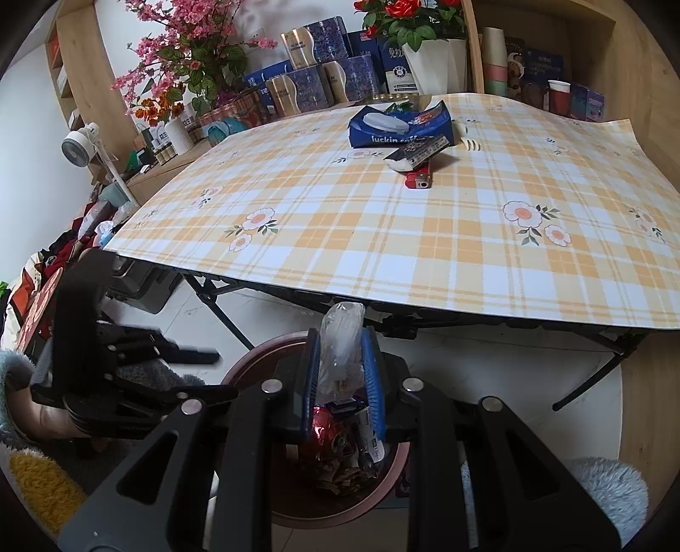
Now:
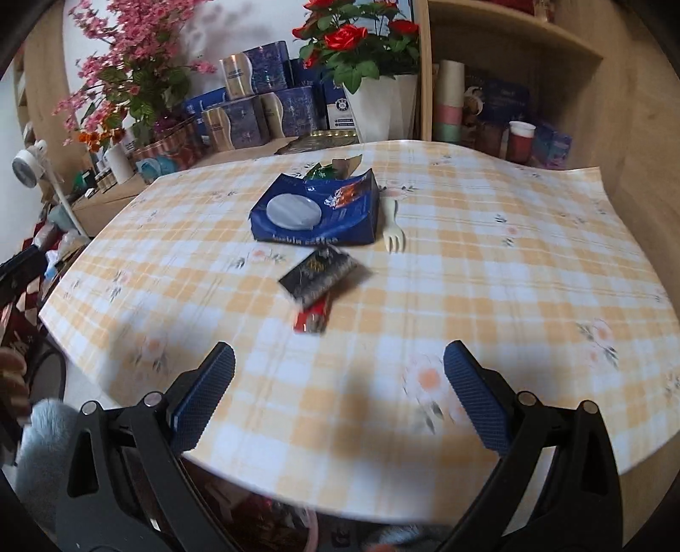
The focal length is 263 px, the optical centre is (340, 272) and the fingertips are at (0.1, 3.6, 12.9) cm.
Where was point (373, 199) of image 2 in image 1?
[449, 116]
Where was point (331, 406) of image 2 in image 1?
[450, 227]
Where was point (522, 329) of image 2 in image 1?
[582, 197]
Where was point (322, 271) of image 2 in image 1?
[423, 145]
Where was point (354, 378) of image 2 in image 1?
[464, 211]
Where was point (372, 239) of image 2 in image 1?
[453, 141]
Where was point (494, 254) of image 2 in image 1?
[550, 157]
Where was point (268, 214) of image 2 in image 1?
[365, 122]
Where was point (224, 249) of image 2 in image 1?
[322, 155]
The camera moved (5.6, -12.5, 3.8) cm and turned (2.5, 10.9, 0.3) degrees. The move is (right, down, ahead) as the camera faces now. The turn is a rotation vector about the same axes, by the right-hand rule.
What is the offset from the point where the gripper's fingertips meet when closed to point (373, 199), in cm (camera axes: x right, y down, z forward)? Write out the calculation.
In image 1: (449, 116)
Lens distortion: too large to triangulate
Depth by eye ≈ 30.1 cm
Right of the camera ≈ 3.9 cm
Down from the camera ≈ -8.6 cm
From the fingertips = (right, down, depth) - fingertips = (3.9, -8.6, 30.1) - (0.1, 3.6, 12.9) = (3.8, -12.2, 17.2) cm
Between the fingers? no
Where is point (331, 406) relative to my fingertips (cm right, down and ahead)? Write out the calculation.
In image 1: (450, 227)
Lens distortion: too large to triangulate
Depth by eye ≈ 17.3 cm
Right of the camera ≈ -0.6 cm
Down from the camera ≈ 9.7 cm
From the fingertips = (right, down, depth) - fingertips = (-0.6, 9.7, 17.3) - (0.1, 3.6, 12.9) = (-0.7, 6.1, 4.4) cm
Between the fingers? no
